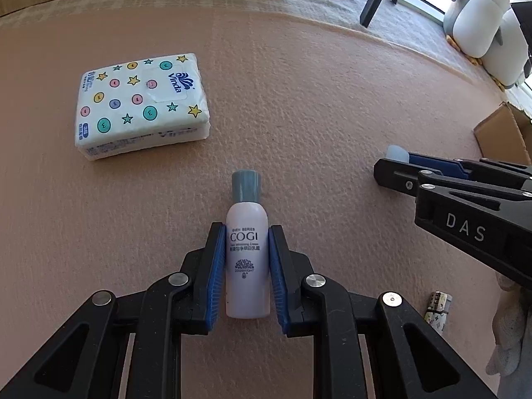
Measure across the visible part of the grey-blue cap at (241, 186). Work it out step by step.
True span ≈ 1.4 cm
Endpoints: (232, 186), (260, 186)
Span in pixels = 260 - 232 = 28 px
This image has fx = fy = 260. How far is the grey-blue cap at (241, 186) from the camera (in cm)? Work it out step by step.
Distance = focal length · true span / span in pixels = 260 · 1.4 / 28 = 13.0 cm
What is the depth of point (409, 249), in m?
0.146
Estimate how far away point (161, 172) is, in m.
0.140
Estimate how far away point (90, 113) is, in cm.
11.5
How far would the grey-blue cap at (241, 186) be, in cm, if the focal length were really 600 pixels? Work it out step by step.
Distance = focal length · true span / span in pixels = 600 · 1.4 / 28 = 30.0 cm
